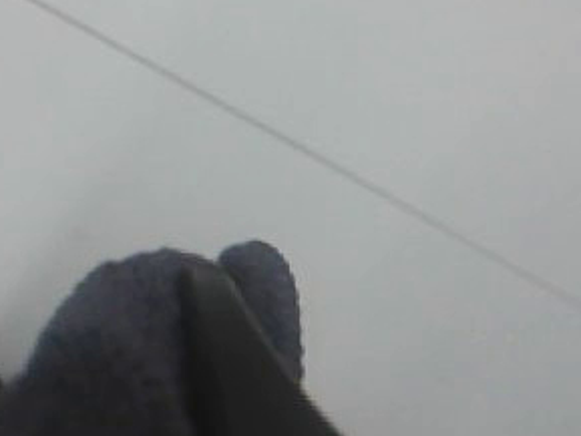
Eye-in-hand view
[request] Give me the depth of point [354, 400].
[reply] 57.2 centimeters
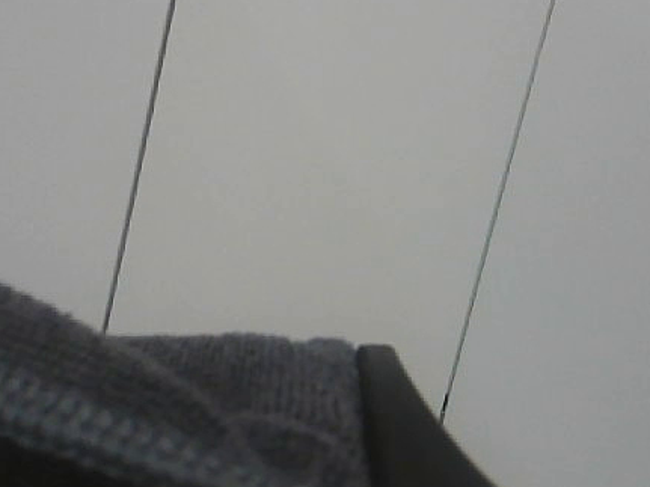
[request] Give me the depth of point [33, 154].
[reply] 55.9 centimeters
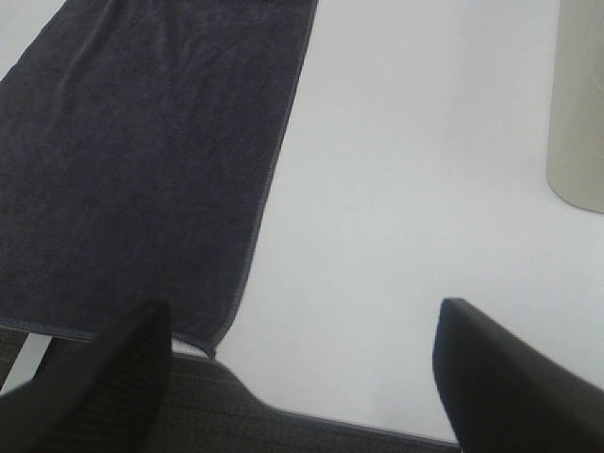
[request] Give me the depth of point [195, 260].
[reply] 39.0 centimeters
